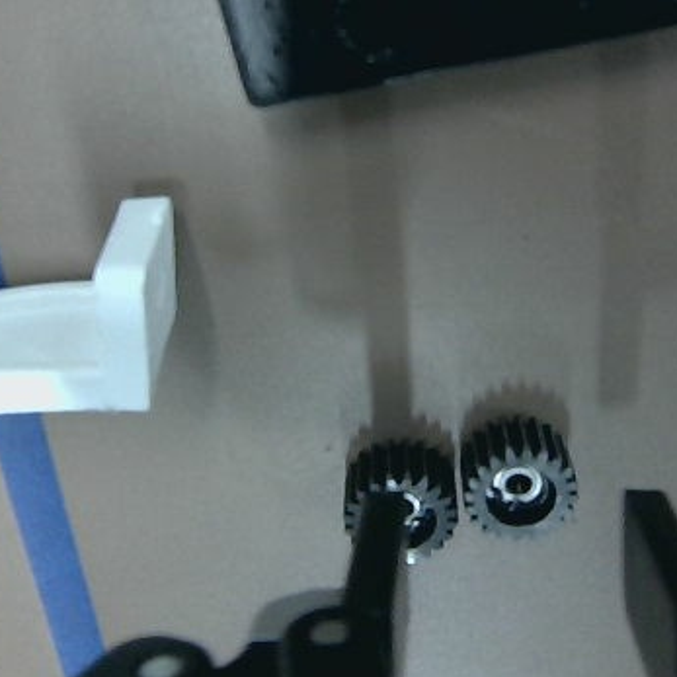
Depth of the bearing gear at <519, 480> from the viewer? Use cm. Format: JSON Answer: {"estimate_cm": 17.7}
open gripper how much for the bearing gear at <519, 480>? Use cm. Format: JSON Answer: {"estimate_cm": 2.1}
